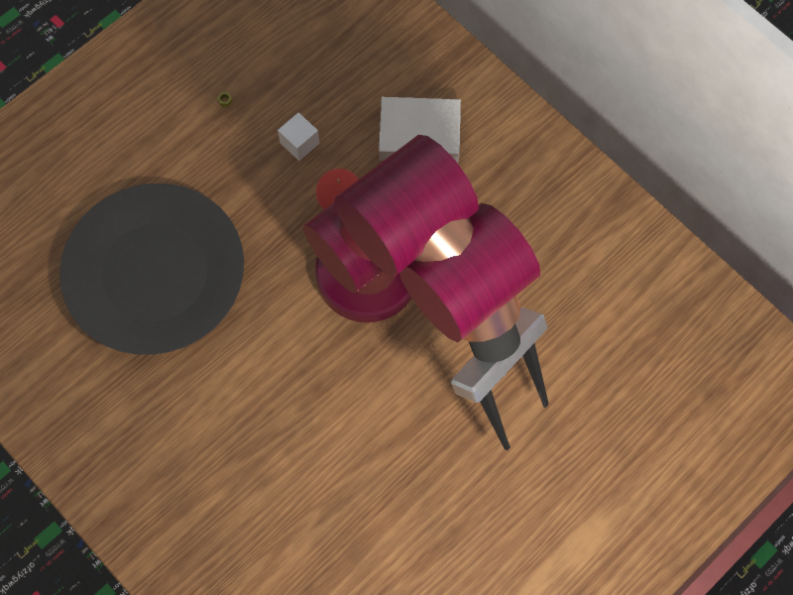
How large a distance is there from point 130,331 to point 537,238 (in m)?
0.590

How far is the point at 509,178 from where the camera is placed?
182.5 centimetres

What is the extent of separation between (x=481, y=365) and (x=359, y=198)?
27.2 centimetres

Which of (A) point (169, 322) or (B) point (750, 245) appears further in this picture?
(B) point (750, 245)

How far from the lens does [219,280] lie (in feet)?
5.769

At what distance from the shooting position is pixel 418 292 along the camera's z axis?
141.7 cm

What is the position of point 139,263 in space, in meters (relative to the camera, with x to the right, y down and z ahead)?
(-0.366, -0.049, 1.774)

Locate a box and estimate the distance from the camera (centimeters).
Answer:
[419,120], 182.1 centimeters

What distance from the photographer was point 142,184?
5.888 feet

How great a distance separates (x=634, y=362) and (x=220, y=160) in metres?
0.665

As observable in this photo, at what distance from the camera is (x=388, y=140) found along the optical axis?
1810mm

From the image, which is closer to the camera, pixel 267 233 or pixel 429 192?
pixel 429 192

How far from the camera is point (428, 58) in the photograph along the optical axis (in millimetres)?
1893

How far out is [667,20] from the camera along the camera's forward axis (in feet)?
5.599

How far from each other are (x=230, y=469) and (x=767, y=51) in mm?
886

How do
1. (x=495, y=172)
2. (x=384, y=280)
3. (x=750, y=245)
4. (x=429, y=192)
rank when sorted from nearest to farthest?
(x=429, y=192) → (x=384, y=280) → (x=495, y=172) → (x=750, y=245)

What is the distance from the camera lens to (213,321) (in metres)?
1.727

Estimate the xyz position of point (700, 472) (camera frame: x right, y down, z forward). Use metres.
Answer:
(0.408, 0.235, 1.677)
